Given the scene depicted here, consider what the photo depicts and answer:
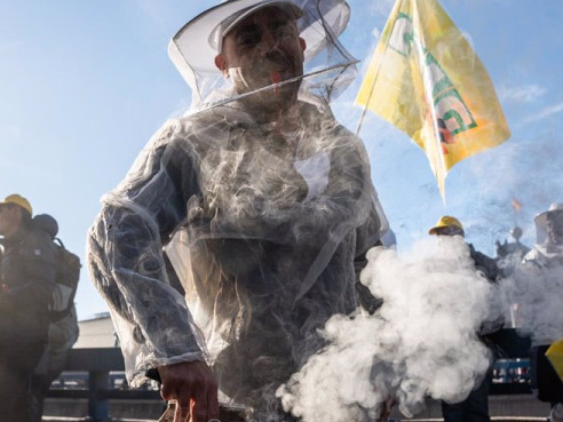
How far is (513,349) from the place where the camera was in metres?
5.96

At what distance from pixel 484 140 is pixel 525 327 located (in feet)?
7.44

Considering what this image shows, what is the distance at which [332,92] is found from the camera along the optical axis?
8.42 ft

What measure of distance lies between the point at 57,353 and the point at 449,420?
127 inches

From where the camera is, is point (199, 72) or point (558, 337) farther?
point (558, 337)

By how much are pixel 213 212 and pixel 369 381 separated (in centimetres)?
68

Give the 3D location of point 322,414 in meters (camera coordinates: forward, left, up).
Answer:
(2.06, -0.11, -0.55)

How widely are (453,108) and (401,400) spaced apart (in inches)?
90.6

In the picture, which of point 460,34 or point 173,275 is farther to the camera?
point 460,34

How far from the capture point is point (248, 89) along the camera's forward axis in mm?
2324

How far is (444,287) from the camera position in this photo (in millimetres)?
2674

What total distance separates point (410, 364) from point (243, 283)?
749 millimetres

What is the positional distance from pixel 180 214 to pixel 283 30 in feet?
2.40

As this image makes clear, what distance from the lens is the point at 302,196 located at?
7.07ft

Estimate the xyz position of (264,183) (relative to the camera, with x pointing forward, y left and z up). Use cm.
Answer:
(213, 5, 8)

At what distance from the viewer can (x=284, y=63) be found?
2350 mm

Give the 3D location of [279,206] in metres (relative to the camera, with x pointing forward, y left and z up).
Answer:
(2.08, 0.00, 0.01)

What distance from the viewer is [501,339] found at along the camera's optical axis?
5.99m

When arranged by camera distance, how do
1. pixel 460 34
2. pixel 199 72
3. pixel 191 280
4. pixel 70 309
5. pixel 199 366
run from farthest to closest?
pixel 70 309 → pixel 460 34 → pixel 199 72 → pixel 191 280 → pixel 199 366

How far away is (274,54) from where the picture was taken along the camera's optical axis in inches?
92.7

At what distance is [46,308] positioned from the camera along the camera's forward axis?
5.48 meters

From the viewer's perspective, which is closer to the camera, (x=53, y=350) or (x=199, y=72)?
(x=199, y=72)

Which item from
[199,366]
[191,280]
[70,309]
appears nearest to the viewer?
[199,366]
